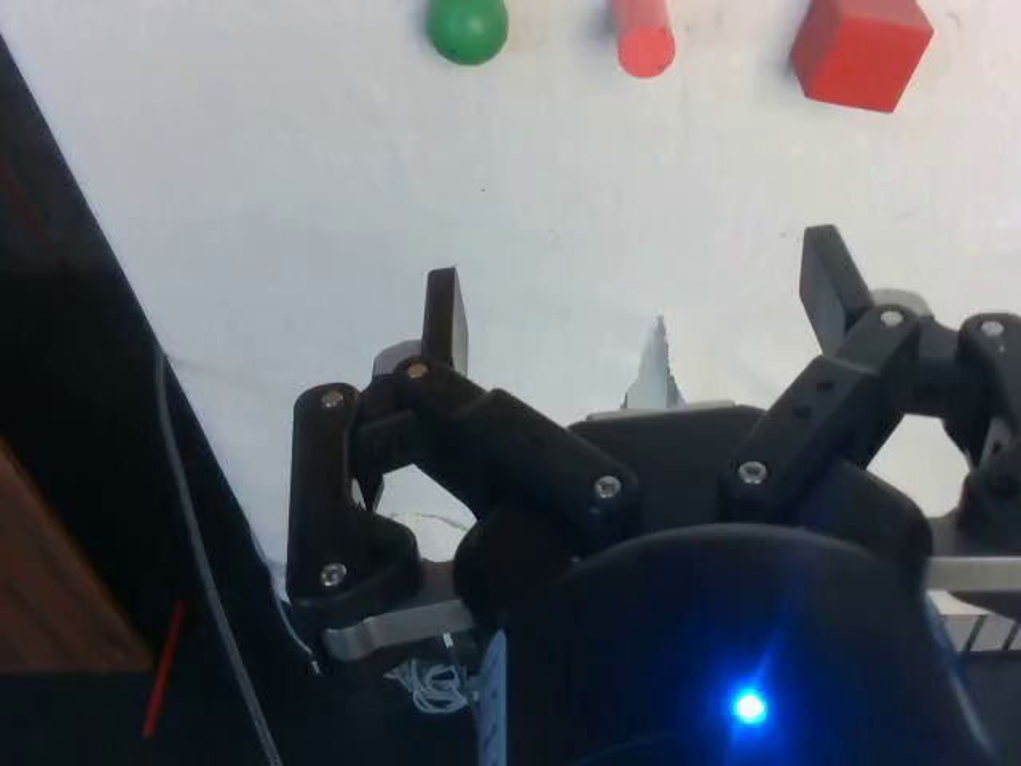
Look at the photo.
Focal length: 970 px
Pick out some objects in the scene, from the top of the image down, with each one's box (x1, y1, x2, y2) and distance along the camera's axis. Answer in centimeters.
red cube: [791, 0, 933, 112], 50.4 cm
red cylinder: [613, 0, 676, 78], 48.9 cm
brown wooden board: [0, 439, 152, 673], 101.4 cm
red stick: [142, 600, 185, 739], 106.4 cm

